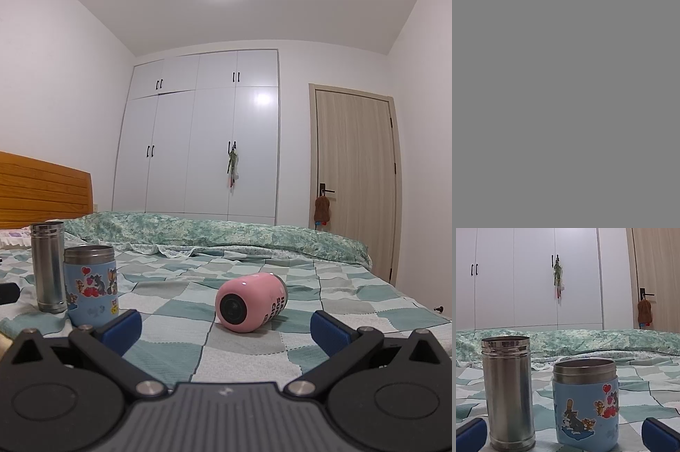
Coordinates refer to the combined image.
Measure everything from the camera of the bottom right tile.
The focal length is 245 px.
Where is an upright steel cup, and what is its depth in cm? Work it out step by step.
Position in the image: (509, 393)
Edges: (485, 396), (531, 393)
Span in the image = sqrt((531 - 485)^2 + (396 - 393)^2) = 46 px
Physical span: about 5.8 cm
Distance = focal length * physical span / span in the image = 245 * 5.8 / 46 = 30.9 cm
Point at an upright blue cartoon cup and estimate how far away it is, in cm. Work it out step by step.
Position in the image: (585, 404)
Edges: (553, 406), (618, 405)
Span in the image = sqrt((618 - 553)^2 + (406 - 405)^2) = 65 px
Physical span: about 7.6 cm
Distance = focal length * physical span / span in the image = 245 * 7.6 / 65 = 28.6 cm
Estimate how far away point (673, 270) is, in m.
2.186
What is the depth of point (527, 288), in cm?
228.5
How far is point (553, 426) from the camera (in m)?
0.381
